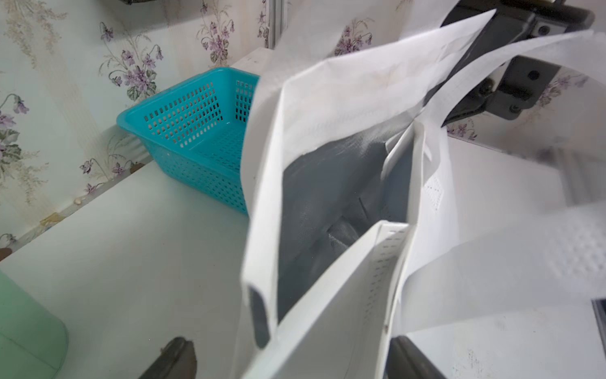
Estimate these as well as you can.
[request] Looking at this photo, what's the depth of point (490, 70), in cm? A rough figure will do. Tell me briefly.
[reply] Its depth is about 16 cm.
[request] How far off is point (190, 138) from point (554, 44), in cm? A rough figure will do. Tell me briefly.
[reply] Around 51 cm, point to point.
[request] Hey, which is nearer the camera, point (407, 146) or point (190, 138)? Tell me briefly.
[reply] Point (407, 146), it seems.
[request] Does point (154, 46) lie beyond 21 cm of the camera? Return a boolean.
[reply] True
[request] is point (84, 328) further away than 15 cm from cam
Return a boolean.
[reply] True
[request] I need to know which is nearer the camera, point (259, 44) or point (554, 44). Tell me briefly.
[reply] Point (554, 44) is closest.
